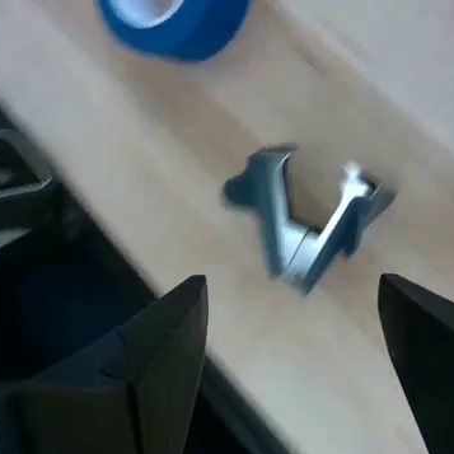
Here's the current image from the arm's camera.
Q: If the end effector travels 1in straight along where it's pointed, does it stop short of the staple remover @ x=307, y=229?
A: yes
